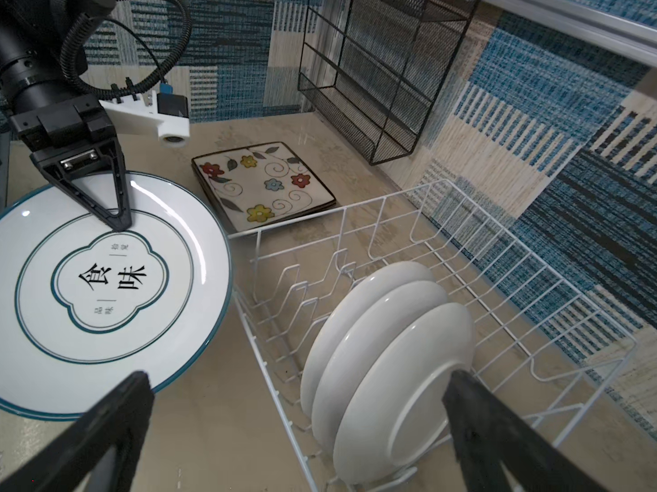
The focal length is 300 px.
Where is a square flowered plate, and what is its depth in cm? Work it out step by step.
Location: (260, 186)
Edges: (207, 197), (310, 170)
Size in the image = sqrt((310 - 207)^2 + (197 - 170)^2) = 106 px
Physical size ≈ 21.3 cm
Depth = focal length * physical size / size in the image = 300 * 21.3 / 106 = 60.3 cm
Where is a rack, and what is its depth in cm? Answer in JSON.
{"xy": [389, 45], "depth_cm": 69.7}
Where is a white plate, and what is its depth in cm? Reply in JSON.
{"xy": [78, 304], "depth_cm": 25.5}
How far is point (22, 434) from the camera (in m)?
0.300
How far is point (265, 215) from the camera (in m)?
0.525
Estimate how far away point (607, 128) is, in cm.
42.5
